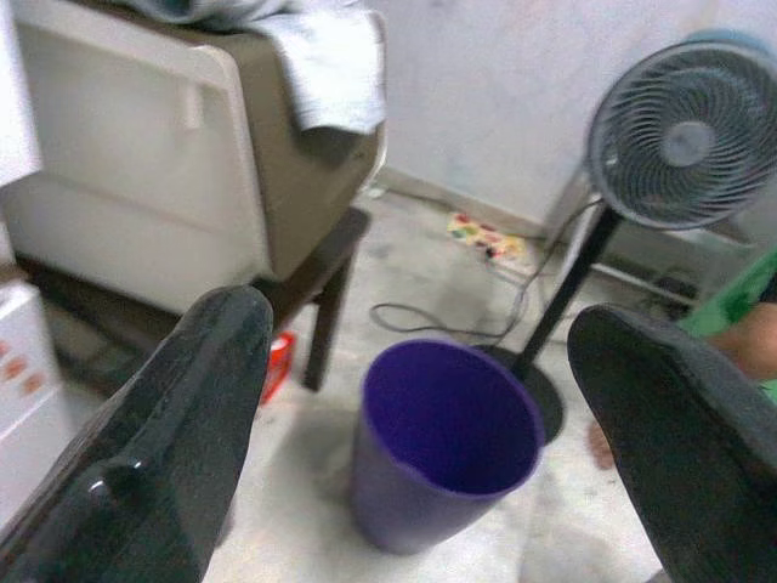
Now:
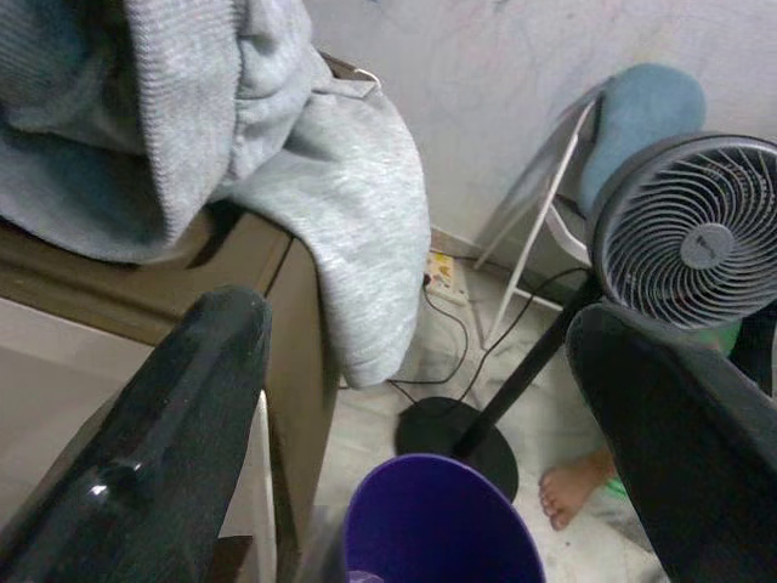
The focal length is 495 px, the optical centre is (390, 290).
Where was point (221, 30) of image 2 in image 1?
out of view
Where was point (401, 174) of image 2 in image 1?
[353, 32]
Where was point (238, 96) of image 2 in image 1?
out of view
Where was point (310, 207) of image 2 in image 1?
[281, 26]
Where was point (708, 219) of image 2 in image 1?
[687, 121]
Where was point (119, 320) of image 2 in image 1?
[177, 33]
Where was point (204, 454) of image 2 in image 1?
on the gripper
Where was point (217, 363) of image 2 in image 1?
on the gripper
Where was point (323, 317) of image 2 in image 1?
[287, 84]
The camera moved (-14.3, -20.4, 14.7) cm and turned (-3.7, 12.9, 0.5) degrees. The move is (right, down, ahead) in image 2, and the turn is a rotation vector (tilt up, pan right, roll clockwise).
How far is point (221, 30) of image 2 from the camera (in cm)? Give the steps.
In image 1: out of view, so can't triangulate
Depth: about 12.8 cm
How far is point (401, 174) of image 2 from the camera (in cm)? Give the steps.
In image 1: (353, 32)
Lens distortion: small
Without the rotation = (353, 32) rotated by (3.7, -12.9, -0.5) degrees = (231, -22)
Shift in y = -22 - 174 = -196 px
Pixels from centre = -22 - 290 = -312 px
Depth = (focal length * move down - pixels from centre * move ahead) / shift = (495 * (-20.4) - (-312) * 14.7) / (-196) = (-10098 - (-4586.4)) / (-196) = -5511.6 / (-196) = 28.1 cm
